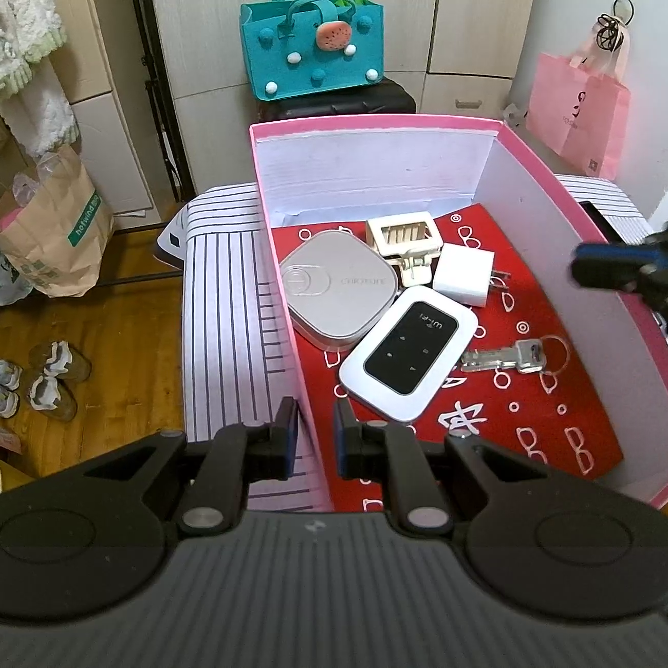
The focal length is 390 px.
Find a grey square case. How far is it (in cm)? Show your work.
Position in the image: (338, 287)
Edges: (291, 251), (374, 324)
Size in pixels = sqrt((374 - 291)**2 + (324 - 251)**2) = 111 px
Real size ~ 7.5 cm
Depth = focal length * real size / size in pixels = 390 * 7.5 / 111 = 26.4 cm
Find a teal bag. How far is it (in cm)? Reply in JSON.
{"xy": [313, 49], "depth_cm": 65.8}
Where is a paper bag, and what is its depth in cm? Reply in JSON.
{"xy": [46, 226], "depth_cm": 75.2}
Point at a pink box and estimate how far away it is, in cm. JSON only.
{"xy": [626, 308], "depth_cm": 17.9}
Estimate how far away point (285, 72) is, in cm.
69.1
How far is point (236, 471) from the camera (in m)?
0.074
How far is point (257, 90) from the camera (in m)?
0.713
